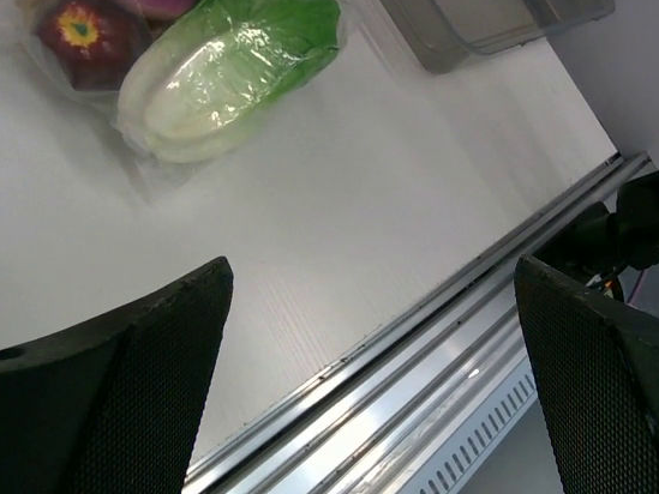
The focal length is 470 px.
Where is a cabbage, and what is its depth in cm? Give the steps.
Pixel: (228, 58)
Endpoints: (183, 16), (265, 108)
Apparent span = sqrt((265 - 183)^2 + (108 - 16)^2) = 123 px
Actual span: about 8.1 cm
Distance from the camera = focal length * actual span / apparent span = 470 * 8.1 / 123 = 31.0 cm
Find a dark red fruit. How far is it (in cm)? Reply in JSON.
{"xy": [87, 29], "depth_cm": 29.1}
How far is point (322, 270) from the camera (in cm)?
41.8
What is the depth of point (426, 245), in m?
0.488
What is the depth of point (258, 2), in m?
0.331
